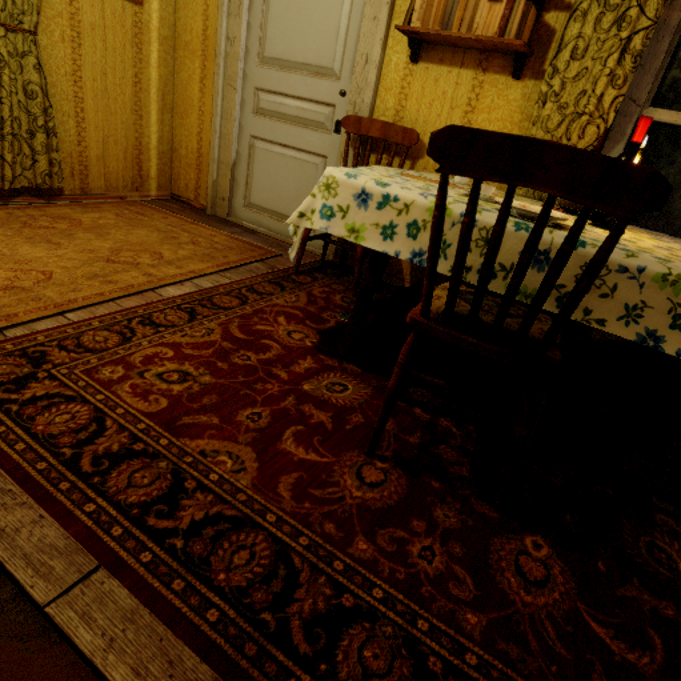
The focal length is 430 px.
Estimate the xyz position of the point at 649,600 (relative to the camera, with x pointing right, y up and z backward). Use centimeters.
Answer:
(89, -74, -122)

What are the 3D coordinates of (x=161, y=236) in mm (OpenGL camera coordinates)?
(-1310, 779, -3204)

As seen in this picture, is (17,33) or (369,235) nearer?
(369,235)

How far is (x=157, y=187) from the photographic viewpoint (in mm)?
4168

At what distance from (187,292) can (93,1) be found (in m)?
2.50

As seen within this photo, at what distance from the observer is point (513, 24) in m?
2.16

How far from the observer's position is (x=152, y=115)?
12.6ft

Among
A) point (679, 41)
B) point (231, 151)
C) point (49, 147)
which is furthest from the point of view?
point (231, 151)

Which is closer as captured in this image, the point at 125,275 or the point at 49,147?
the point at 125,275

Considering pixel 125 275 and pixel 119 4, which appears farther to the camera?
pixel 119 4

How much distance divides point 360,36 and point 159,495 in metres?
3.06

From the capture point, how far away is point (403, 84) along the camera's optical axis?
2.79 m

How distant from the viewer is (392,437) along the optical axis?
1.65m

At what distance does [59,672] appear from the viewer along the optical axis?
2.97 feet

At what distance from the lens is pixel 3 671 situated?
894 mm

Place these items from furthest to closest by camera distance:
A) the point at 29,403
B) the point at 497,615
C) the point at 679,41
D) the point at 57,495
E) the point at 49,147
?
the point at 49,147
the point at 679,41
the point at 29,403
the point at 57,495
the point at 497,615

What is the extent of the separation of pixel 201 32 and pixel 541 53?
9.11 ft

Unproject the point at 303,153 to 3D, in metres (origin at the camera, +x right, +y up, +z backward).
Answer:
(-0.30, 1.54, -3.44)

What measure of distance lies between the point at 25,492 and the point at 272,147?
3146 mm

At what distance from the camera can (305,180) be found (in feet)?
11.5

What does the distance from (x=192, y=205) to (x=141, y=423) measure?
10.7ft

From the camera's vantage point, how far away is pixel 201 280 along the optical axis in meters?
2.67

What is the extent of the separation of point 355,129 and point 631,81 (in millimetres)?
1640
